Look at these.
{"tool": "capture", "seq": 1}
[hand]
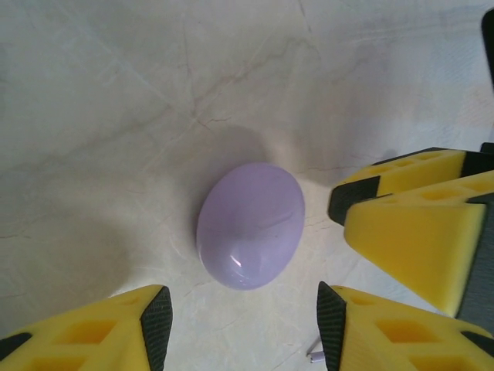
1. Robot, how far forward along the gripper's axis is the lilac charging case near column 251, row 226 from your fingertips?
Around 0.7 in
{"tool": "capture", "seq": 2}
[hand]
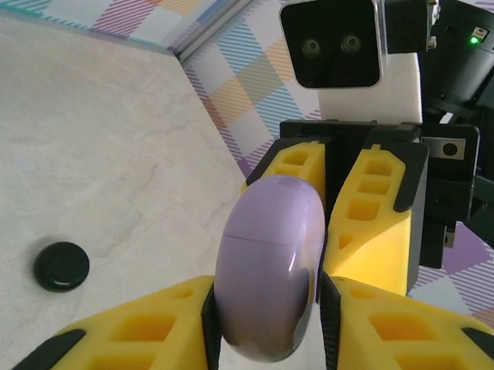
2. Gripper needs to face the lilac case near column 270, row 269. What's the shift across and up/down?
0.0 in left; 0.7 in up
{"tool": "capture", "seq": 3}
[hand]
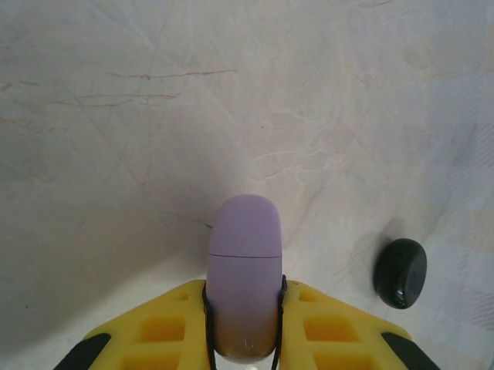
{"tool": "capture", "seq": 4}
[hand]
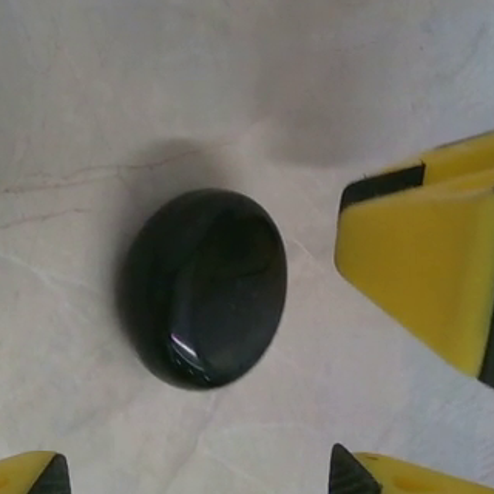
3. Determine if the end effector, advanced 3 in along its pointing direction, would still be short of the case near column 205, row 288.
No
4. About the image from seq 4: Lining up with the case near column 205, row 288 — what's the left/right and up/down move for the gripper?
0.1 in right; 0.2 in up
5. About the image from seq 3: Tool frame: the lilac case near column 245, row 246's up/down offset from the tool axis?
0.9 in up
